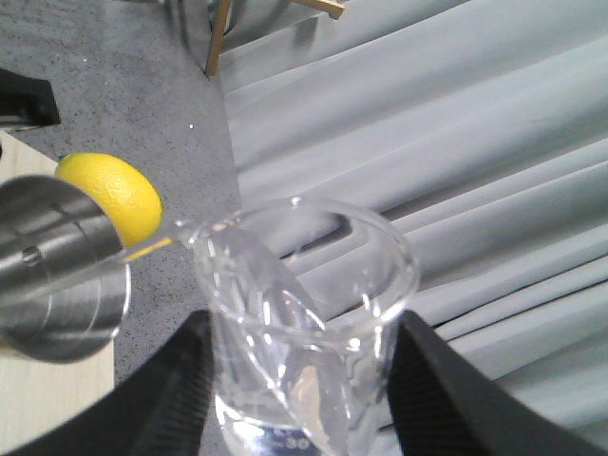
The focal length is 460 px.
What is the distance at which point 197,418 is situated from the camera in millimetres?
95

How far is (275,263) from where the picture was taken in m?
0.13

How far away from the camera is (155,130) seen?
593 mm

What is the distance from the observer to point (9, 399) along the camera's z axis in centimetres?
26.7

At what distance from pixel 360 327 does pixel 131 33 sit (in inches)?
25.93

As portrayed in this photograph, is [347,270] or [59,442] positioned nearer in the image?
[59,442]

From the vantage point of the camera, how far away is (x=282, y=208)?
6.52 inches

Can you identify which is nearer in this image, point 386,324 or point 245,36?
point 386,324

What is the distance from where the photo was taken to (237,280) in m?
0.12

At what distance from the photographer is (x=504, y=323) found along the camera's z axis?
552mm

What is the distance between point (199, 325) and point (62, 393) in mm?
254

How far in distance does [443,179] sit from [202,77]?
1.497 feet

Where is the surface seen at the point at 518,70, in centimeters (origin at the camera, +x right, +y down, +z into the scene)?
(32.8, -22.9, 73.2)

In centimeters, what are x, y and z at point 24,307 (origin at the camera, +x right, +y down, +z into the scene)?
(-6.9, 2.2, 11.4)

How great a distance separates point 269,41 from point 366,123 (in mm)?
270

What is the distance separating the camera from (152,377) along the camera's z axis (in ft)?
0.27

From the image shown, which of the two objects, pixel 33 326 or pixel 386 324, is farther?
pixel 33 326
